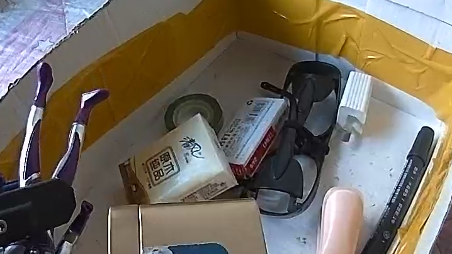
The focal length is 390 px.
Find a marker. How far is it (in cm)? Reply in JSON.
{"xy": [375, 249], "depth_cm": 23.1}
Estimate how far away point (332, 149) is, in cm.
28.7
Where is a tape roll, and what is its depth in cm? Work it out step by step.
Pixel: (190, 101)
Edges: (165, 110), (222, 114)
Span in pixels = sqrt((222 - 165)**2 + (114 - 110)**2) = 57 px
True span ~ 4.9 cm
Depth = focal length * true span / span in pixels = 390 * 4.9 / 57 = 33.5 cm
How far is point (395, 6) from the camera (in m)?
0.225
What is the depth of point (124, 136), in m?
0.313
